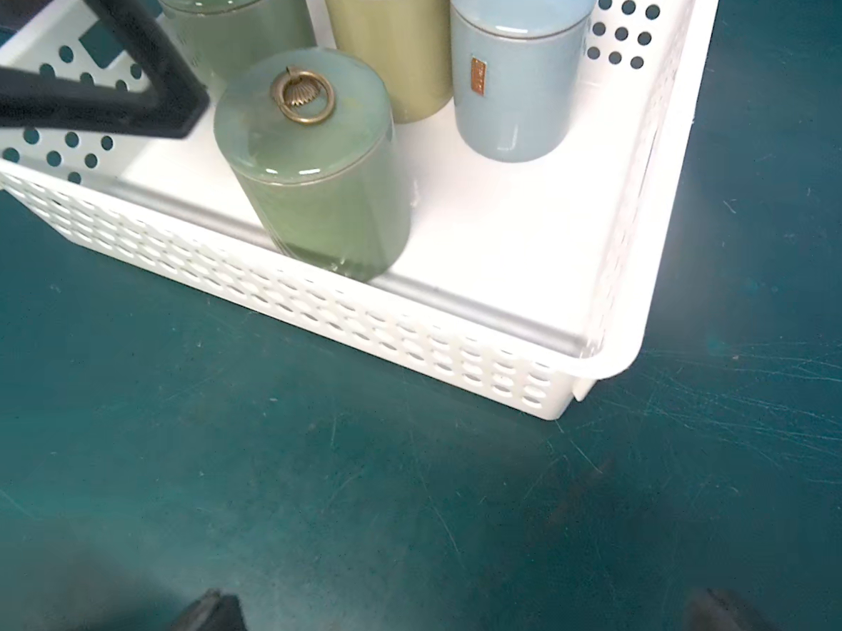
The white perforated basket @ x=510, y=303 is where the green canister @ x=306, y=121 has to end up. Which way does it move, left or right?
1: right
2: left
1
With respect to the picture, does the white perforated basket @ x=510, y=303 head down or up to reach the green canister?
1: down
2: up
2
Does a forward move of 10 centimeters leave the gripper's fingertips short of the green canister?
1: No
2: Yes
2
